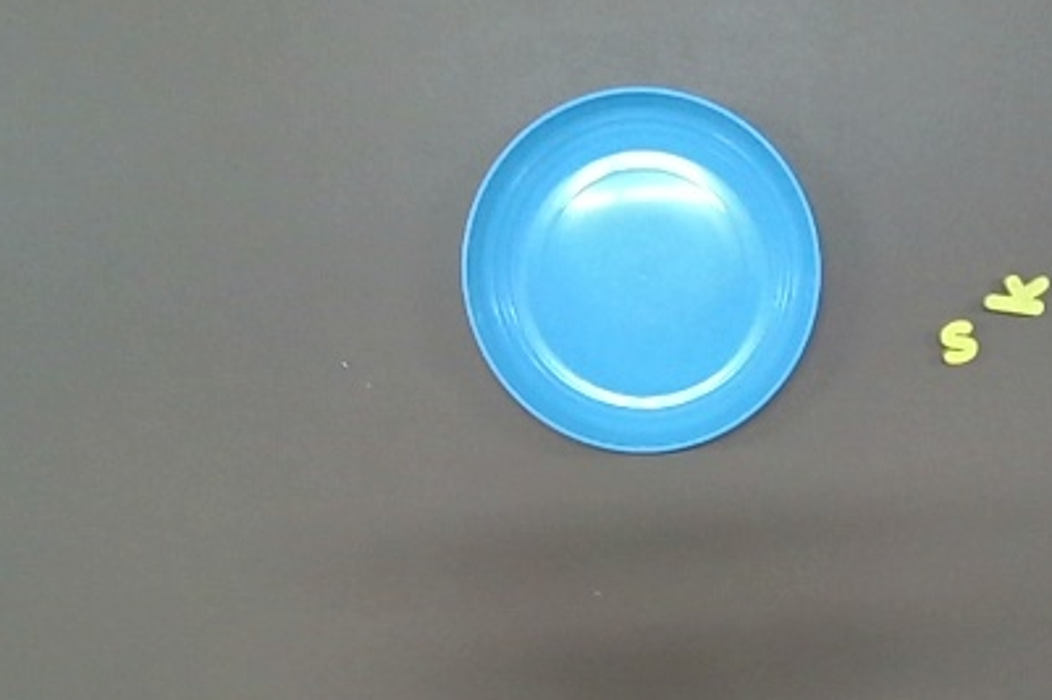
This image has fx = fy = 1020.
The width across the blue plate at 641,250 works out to 19.6 cm.
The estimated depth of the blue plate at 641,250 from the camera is 57.4 cm.
